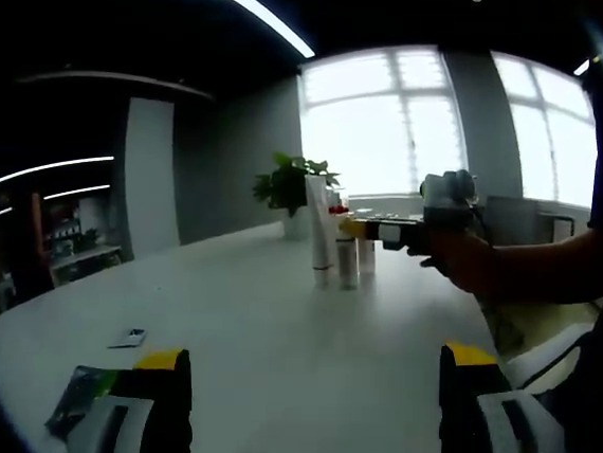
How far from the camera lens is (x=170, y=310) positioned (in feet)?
1.029

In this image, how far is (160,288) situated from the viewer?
428 mm

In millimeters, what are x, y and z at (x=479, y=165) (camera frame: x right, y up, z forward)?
(1698, 647, 1614)

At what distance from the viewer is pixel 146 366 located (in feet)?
0.217

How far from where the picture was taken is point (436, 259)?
26.4 centimetres

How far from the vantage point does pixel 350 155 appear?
226.6 cm

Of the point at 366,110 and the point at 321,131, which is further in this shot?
the point at 321,131

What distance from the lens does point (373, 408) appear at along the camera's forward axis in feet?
0.396

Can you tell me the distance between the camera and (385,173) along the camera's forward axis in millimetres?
2126

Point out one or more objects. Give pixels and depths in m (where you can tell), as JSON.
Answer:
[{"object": "small dark card", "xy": [128, 338], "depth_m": 0.219}, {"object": "flat green printed leaflet", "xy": [77, 393]}, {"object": "counter", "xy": [280, 331], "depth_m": 0.248}]

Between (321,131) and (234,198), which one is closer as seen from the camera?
(321,131)

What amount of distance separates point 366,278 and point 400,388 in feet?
0.868

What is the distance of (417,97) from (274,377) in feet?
8.303

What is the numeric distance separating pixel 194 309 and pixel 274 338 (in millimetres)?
166

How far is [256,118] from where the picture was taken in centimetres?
258.2

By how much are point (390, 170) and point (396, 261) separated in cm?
187.5

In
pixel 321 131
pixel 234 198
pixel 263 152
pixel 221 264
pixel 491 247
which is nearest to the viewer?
pixel 491 247

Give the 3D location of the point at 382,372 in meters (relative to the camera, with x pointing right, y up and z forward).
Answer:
(0.071, -0.127, 0.159)
